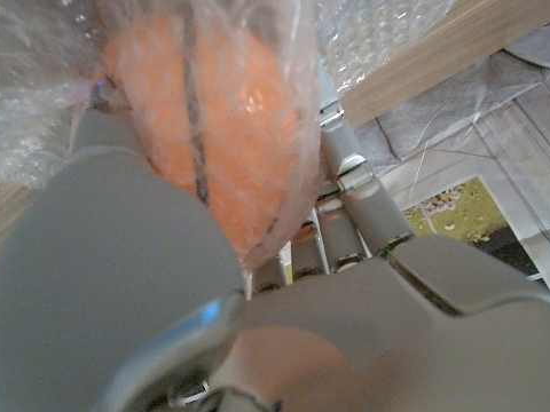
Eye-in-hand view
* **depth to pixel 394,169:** 41 cm
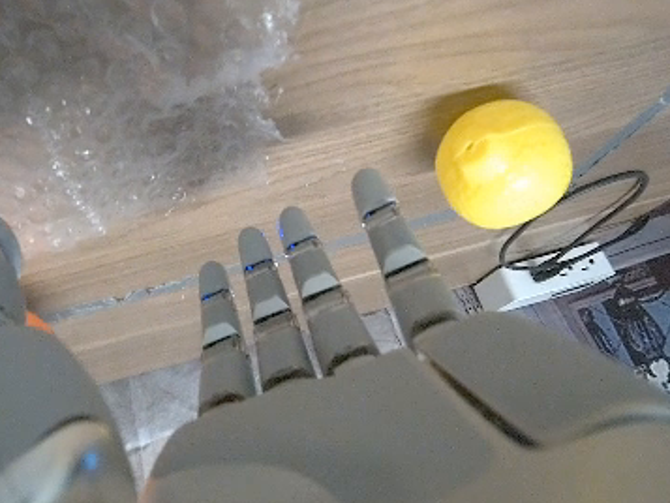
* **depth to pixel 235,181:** 22 cm
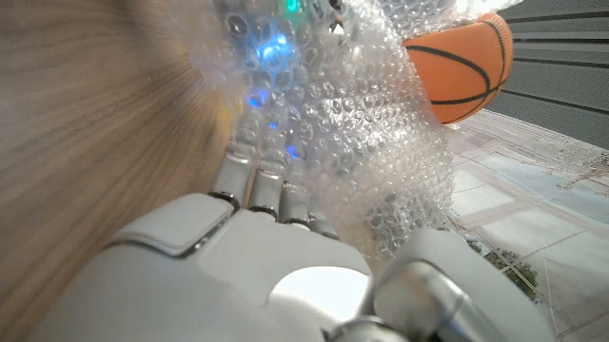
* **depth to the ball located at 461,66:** 22 cm
